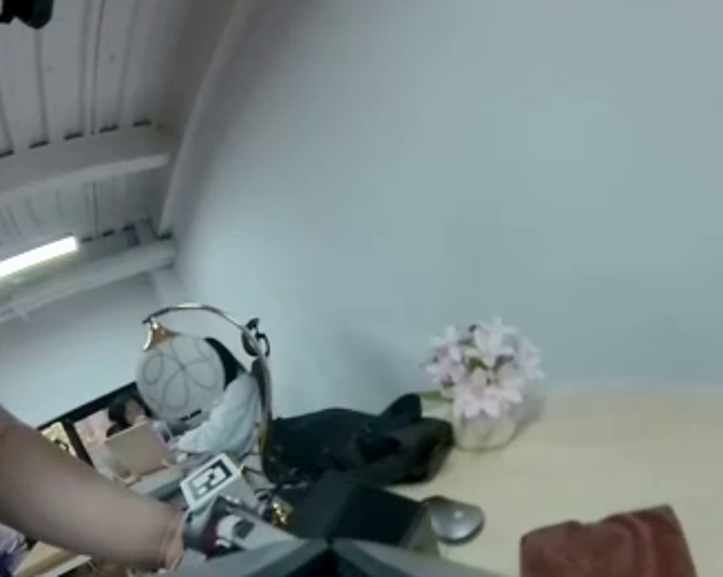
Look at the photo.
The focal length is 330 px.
Question: Which of the spot at pixel (67,376) and the spot at pixel (242,410) is the camera farther from?
Answer: spot at pixel (67,376)

Question: What distance is the spot at pixel (295,191) from the camera at in m? No need to be exact. Number only.
Answer: 1.6

Question: What's the spatial distance between the spot at pixel (295,191) and the spot at pixel (242,410) in m? No need to be exact. Number only.
Answer: 1.0

Question: Farther one, the spot at pixel (149,160) or the spot at pixel (635,352)?
Answer: spot at pixel (149,160)

